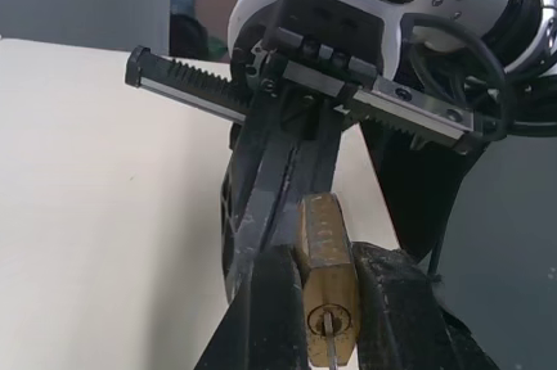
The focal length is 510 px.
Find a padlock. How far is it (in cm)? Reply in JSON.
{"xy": [327, 296], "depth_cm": 9.1}
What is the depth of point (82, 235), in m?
0.324
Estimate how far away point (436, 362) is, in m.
0.065
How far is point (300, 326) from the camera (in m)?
0.071
